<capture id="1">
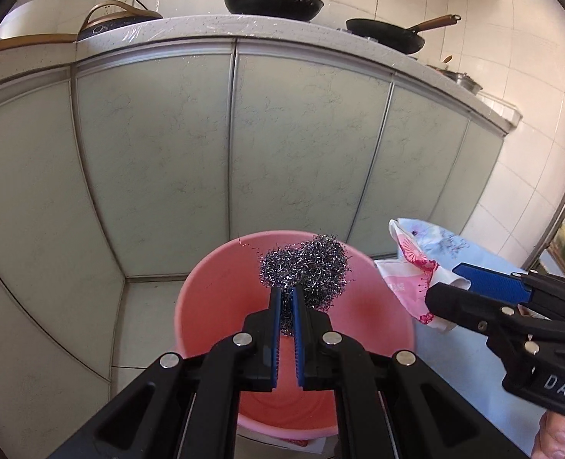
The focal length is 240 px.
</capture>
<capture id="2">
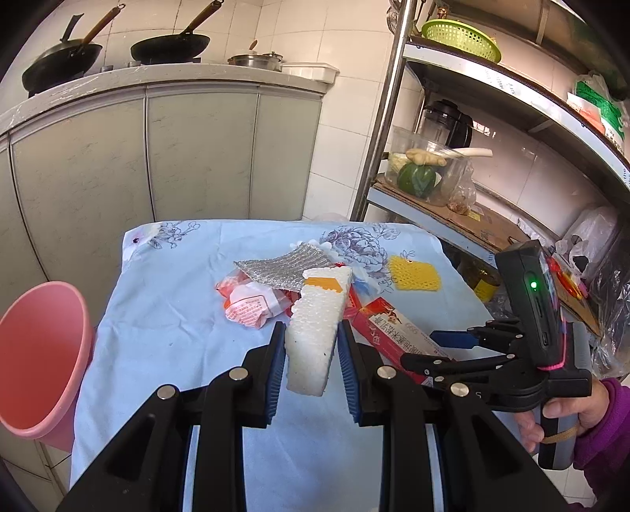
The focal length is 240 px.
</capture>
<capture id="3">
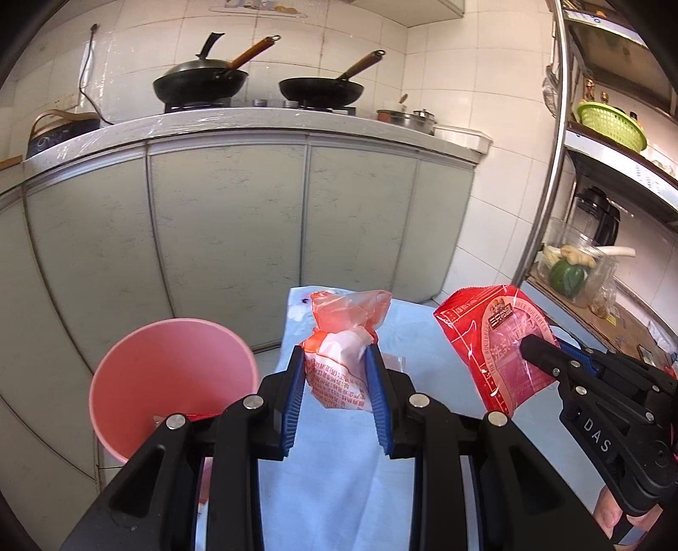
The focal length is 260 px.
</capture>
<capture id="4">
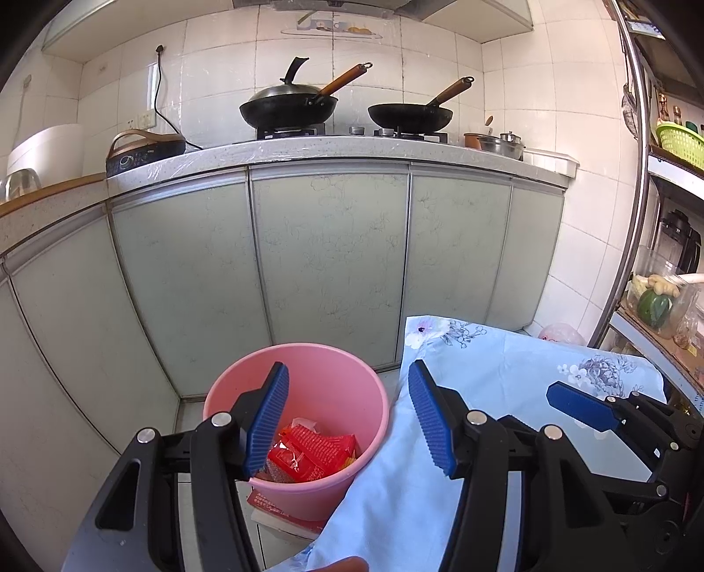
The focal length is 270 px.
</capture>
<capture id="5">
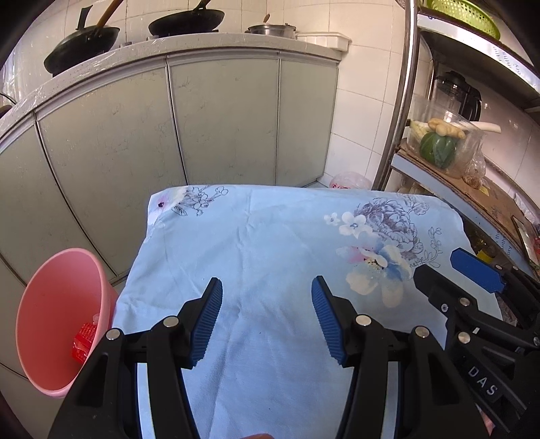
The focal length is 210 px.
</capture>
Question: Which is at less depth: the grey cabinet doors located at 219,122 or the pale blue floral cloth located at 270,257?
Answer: The pale blue floral cloth sits closer.

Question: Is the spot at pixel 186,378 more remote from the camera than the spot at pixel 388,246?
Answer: Nope

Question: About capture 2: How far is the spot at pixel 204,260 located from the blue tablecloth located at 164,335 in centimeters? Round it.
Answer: I'd say 12 cm.

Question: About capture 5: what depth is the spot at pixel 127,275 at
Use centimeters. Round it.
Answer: The camera is 67 cm from the spot at pixel 127,275.

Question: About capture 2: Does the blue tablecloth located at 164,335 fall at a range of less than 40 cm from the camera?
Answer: Yep

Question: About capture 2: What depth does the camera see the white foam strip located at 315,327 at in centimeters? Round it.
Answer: I'd estimate 12 cm.

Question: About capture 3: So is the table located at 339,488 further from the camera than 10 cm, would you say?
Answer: Yep

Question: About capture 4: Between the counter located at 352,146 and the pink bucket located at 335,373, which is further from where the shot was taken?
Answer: The farther one is the counter.

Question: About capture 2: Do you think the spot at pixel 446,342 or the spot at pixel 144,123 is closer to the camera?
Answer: The spot at pixel 446,342 is nearer the lens.

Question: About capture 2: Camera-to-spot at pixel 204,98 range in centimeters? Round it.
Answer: Depth: 52 cm.

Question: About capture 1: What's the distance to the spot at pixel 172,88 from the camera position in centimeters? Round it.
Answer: Around 39 cm.

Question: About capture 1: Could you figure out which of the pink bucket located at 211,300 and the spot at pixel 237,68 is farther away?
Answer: It would be the spot at pixel 237,68.

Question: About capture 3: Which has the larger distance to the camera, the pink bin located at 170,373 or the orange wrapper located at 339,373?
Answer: The pink bin, by depth.

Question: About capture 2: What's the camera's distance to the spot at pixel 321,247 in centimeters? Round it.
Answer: Its depth is about 37 cm.

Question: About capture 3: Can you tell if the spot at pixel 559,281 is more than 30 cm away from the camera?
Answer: Yep

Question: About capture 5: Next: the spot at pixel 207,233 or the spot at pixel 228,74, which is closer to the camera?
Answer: It's the spot at pixel 207,233.

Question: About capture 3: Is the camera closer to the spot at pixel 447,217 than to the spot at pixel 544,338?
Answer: Nope

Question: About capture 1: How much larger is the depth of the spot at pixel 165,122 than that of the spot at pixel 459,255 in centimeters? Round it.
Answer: 13 cm, approximately.

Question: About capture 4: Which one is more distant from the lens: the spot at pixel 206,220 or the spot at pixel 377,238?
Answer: Probably the spot at pixel 377,238.

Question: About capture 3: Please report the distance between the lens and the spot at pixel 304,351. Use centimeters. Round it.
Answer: Looks like 12 cm.

